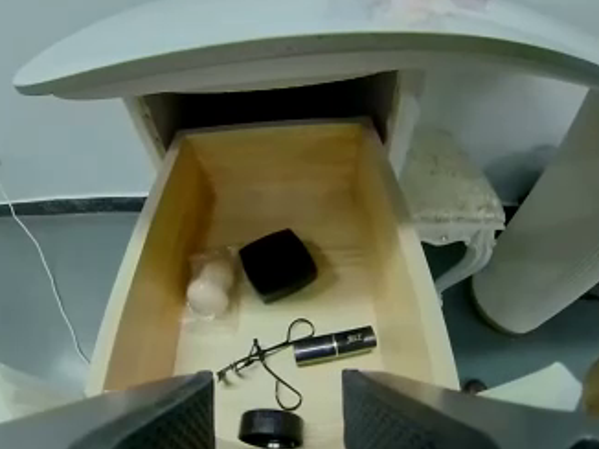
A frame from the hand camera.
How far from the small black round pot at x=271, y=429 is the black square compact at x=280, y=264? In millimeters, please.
154

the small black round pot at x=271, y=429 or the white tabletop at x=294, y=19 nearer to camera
white tabletop

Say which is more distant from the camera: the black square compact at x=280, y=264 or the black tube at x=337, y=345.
black square compact

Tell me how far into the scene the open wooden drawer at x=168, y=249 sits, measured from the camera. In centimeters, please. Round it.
25

